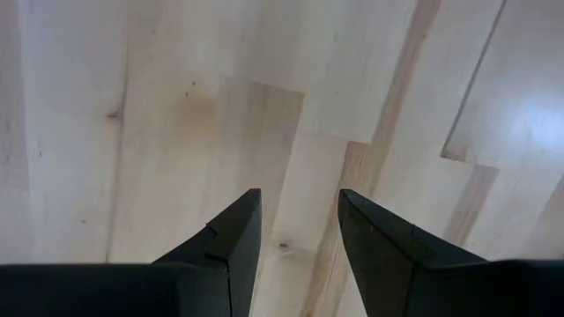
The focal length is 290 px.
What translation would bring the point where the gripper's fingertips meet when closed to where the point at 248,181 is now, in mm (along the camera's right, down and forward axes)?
(-29, -5, 53)

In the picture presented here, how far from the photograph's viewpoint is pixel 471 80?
155 millimetres

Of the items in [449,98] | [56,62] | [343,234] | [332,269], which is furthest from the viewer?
[332,269]

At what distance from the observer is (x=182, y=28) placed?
134 millimetres

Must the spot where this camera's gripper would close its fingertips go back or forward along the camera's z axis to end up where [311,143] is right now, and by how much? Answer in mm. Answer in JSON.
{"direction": "forward", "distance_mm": 49}

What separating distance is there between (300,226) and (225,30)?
0.117m

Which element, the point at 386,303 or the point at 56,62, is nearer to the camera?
the point at 386,303

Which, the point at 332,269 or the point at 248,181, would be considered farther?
the point at 332,269

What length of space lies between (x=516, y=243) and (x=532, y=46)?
130 mm

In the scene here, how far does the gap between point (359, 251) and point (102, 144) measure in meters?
0.136

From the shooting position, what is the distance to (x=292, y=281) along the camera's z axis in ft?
0.616

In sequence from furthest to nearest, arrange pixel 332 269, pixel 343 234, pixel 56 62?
pixel 332 269, pixel 56 62, pixel 343 234

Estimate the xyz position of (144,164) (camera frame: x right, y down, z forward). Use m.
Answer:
(-0.073, 0.003, 0.153)

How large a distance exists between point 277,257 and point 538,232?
0.180 metres

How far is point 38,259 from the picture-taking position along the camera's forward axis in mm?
165

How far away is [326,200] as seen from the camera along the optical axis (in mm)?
171

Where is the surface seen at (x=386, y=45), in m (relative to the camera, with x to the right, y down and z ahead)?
(0.054, -0.057, 0.145)

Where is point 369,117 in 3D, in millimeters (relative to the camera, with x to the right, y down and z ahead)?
(48, -22, 157)

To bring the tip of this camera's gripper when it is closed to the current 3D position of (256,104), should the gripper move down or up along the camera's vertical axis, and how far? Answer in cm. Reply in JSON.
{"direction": "up", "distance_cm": 4.6}

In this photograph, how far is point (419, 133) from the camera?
16.2cm

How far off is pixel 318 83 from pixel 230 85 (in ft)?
0.148

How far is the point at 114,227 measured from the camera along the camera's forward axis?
6.41 inches

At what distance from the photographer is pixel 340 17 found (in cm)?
13.9

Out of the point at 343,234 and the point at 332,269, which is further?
the point at 332,269

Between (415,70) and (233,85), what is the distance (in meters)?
0.096

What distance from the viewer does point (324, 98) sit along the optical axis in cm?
15.1

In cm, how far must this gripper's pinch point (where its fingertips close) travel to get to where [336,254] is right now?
9.0
